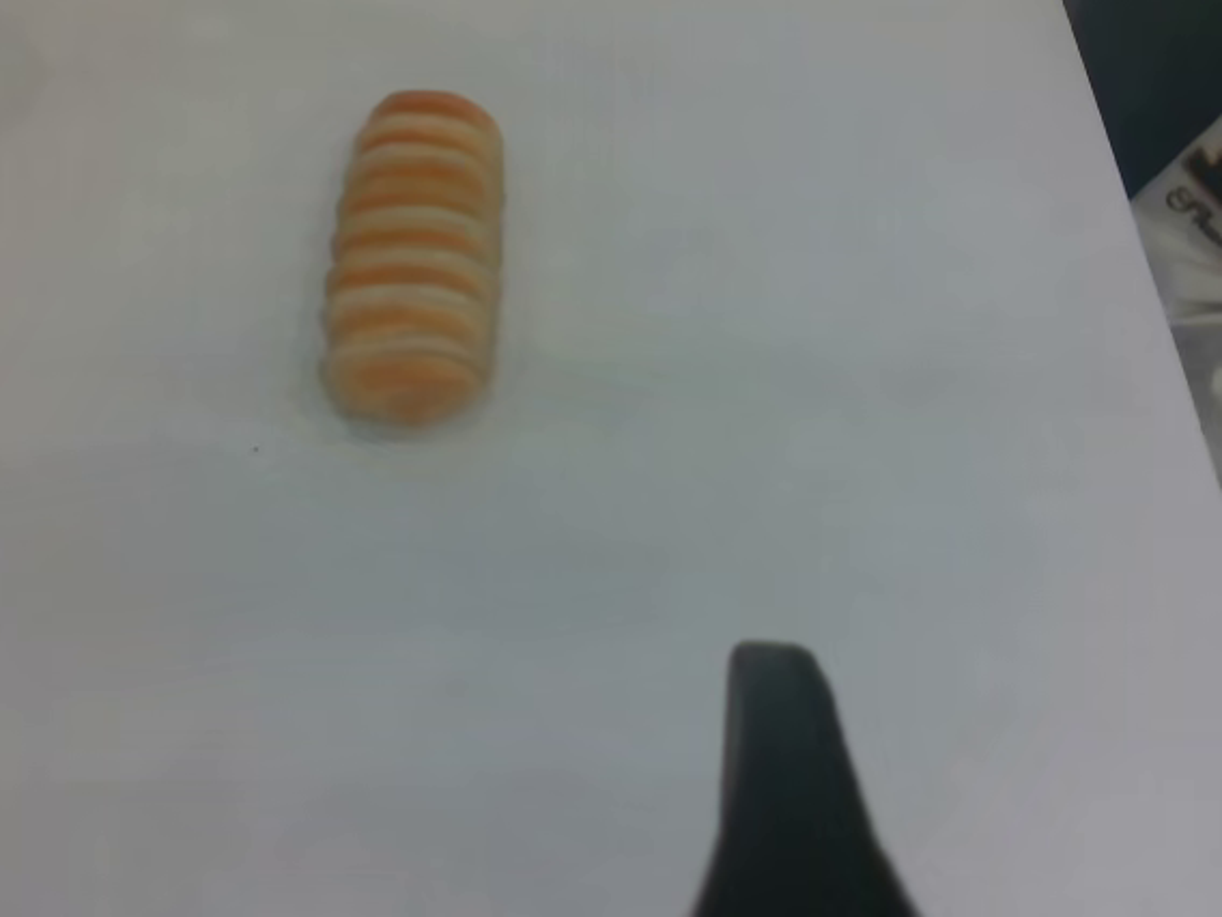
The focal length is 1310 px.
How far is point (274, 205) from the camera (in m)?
0.530
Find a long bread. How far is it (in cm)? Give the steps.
Location: (407, 255)
Endpoints: (331, 255), (503, 266)
Size in pixels = √((503 − 331)² + (266 − 255)²) = 172 px
True size ≈ 6.3 cm
Distance = focal length × true size / size in pixels = 1310 × 6.3 / 172 = 48.0 cm
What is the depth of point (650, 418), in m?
0.489
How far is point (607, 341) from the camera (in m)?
0.506
